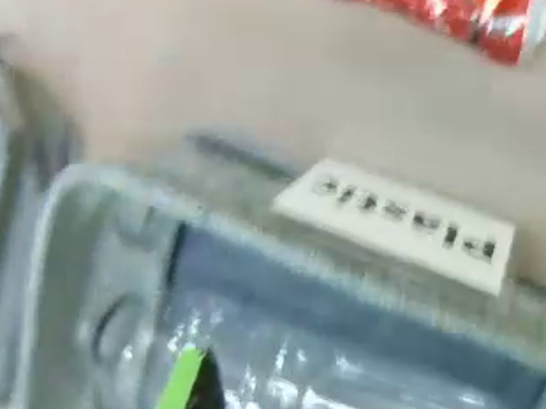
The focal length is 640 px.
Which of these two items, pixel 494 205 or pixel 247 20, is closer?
pixel 494 205

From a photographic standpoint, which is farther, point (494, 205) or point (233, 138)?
point (233, 138)

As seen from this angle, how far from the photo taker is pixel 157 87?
38.3 centimetres

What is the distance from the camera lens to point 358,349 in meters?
0.344

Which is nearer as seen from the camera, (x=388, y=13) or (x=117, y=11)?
(x=388, y=13)

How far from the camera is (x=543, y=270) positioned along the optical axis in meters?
0.312

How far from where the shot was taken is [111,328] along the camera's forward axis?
0.375m

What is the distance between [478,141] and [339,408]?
168 mm

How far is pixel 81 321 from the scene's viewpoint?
1.170 ft

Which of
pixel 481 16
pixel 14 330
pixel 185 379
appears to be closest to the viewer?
pixel 185 379

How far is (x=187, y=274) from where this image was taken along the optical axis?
37.6 cm

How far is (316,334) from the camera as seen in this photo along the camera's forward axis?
352 mm

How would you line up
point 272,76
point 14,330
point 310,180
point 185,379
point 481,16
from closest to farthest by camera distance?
point 185,379 → point 481,16 → point 310,180 → point 272,76 → point 14,330

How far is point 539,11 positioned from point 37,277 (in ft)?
0.865

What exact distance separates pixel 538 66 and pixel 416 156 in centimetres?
8.0

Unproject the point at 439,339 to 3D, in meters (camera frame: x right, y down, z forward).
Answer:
(0.087, 0.072, 0.327)

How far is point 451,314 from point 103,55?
278mm

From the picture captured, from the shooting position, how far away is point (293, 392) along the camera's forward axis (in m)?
0.359

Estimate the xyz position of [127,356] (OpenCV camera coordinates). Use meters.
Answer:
(-0.092, 0.094, 0.386)

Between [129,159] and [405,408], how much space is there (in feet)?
0.727

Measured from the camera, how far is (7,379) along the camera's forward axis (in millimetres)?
401

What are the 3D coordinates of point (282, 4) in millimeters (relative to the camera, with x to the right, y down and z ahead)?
(3, -113, 351)

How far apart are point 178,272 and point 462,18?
21.5cm
